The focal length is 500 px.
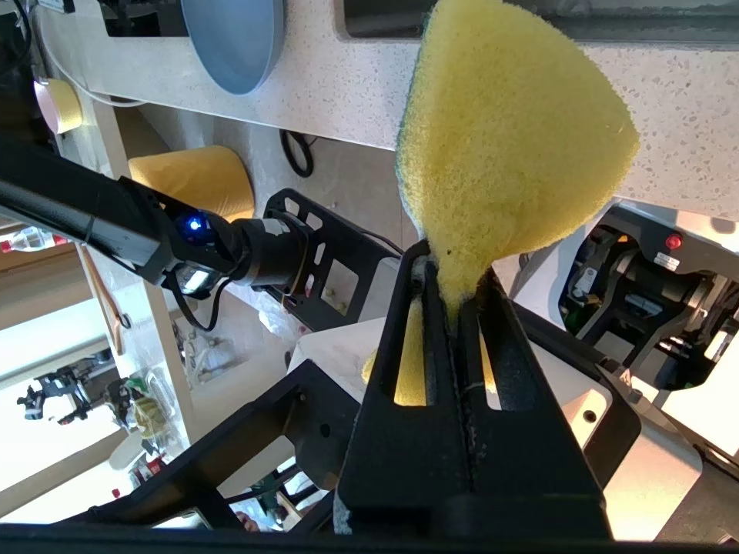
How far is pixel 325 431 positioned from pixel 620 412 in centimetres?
27.7

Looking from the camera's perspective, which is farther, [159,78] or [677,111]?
[159,78]

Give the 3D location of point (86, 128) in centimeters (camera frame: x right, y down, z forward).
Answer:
(-63.3, -33.5, 115.2)

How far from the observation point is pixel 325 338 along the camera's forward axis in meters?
0.355

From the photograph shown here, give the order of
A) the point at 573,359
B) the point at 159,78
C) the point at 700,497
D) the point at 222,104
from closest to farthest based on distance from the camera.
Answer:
1. the point at 700,497
2. the point at 573,359
3. the point at 222,104
4. the point at 159,78

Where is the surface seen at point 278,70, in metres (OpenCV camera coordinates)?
(-0.103, -0.235, 0.573)

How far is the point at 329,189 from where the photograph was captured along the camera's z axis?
2022 millimetres

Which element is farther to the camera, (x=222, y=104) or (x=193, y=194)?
(x=193, y=194)

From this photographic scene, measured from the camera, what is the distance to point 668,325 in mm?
942

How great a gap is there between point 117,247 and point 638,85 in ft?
1.690

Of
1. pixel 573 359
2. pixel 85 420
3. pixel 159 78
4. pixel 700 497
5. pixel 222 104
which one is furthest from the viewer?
pixel 85 420

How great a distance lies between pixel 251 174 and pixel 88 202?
1.908 metres

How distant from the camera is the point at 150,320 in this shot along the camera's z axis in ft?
4.465

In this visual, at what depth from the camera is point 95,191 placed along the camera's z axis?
53.2cm

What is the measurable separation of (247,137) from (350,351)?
214.2cm

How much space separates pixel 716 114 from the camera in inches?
11.28

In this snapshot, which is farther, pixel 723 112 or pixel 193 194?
pixel 193 194

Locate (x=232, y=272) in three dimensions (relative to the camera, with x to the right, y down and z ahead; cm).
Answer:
(-16.0, -0.5, 59.7)

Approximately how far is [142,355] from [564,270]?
124.4 cm

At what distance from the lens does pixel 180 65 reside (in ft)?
2.444

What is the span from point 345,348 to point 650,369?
0.952m

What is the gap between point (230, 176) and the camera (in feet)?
7.574

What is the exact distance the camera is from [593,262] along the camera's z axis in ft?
3.422
